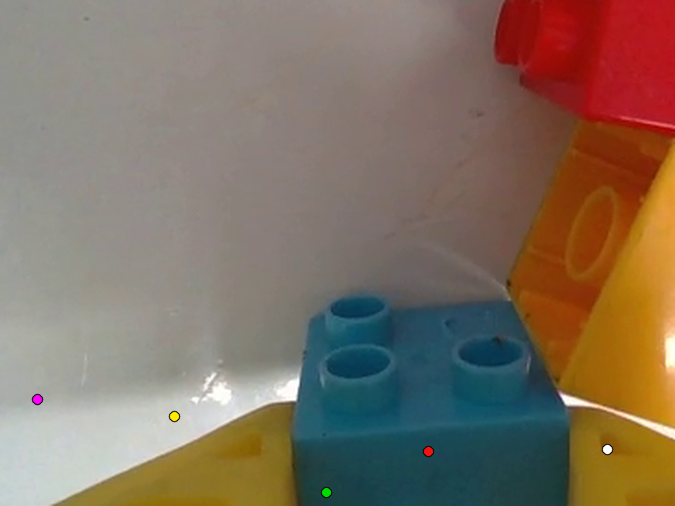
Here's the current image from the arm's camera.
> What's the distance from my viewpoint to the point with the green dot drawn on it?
3.3 inches
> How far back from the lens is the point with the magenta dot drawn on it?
4.7 inches
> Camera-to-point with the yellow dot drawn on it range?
4.7 inches
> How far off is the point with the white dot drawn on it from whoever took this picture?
3.1 inches
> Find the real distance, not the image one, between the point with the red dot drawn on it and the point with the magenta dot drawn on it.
2.6 inches
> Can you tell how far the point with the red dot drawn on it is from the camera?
3.3 inches
